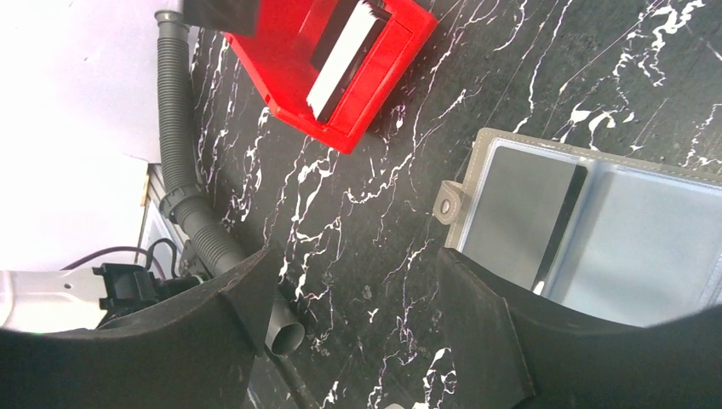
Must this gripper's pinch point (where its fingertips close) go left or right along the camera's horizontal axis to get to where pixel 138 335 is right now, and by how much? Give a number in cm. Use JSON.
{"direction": "left", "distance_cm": 3.6}

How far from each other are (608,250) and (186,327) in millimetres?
200

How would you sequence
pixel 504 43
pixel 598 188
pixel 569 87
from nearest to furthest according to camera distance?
pixel 598 188 → pixel 569 87 → pixel 504 43

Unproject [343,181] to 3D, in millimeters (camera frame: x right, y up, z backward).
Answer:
(-17, 25, -346)

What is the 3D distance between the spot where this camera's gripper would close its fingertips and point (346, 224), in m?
0.195

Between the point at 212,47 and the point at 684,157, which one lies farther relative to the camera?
the point at 212,47

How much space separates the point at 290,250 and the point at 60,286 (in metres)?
0.247

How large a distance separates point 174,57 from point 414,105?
459 millimetres

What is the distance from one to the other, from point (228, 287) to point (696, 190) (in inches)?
7.99

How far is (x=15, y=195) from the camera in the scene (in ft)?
1.975

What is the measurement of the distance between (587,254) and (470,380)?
127 millimetres

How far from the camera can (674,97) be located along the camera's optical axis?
182 mm

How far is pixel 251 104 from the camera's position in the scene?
0.461 m

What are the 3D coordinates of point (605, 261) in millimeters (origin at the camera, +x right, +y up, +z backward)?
(127, -27, -190)

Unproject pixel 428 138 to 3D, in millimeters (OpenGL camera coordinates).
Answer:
(51, 53, -281)

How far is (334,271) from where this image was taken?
13.97 inches

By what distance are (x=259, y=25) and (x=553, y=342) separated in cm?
37.9

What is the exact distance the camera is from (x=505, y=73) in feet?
0.789

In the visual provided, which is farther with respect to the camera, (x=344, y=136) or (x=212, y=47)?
(x=212, y=47)

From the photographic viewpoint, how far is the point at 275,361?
0.425 metres

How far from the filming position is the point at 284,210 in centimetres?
41.1

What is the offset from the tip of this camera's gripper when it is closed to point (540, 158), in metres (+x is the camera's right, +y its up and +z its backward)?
(0.106, 0.048, -0.065)

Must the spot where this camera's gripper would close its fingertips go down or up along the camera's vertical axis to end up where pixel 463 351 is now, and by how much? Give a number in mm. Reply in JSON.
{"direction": "down", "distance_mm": 26}

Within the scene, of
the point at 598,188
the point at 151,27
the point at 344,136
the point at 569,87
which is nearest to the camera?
the point at 598,188

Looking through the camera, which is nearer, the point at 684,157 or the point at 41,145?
the point at 684,157

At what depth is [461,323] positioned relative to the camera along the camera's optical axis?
0.116 meters

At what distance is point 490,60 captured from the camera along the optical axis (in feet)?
0.810
